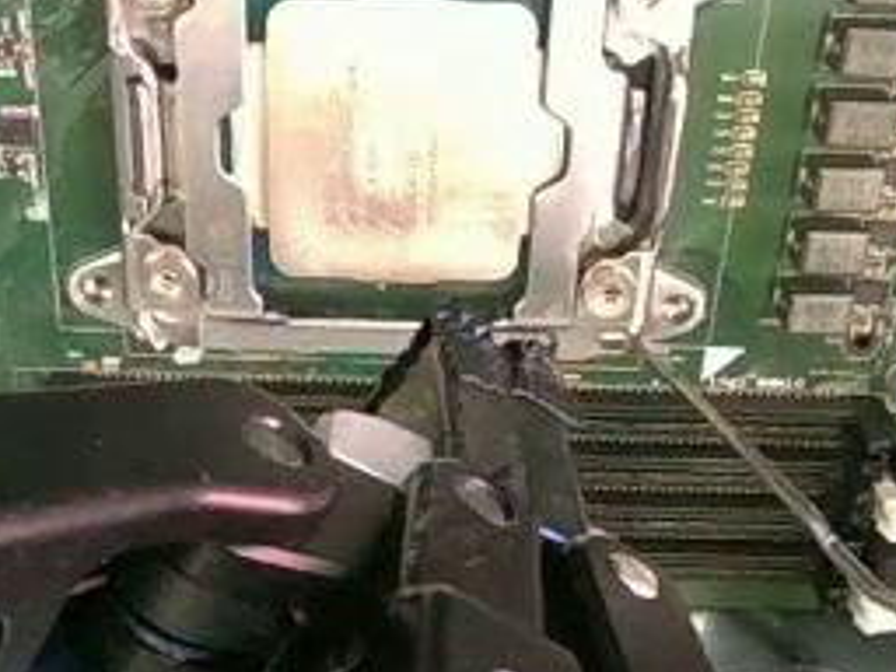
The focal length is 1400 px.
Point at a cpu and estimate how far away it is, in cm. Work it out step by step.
Position in the image: (390, 169)
Edge pixels: (258, 136), (563, 143)
Span in the image = sqrt((563 - 258)^2 + (143 - 136)^2) = 305 px
True span ≈ 4.5 cm
Distance from the camera = focal length * true span / span in the image = 1400 * 4.5 / 305 = 20.7 cm
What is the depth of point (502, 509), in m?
0.12
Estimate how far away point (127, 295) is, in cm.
22.4
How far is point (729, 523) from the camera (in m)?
0.25
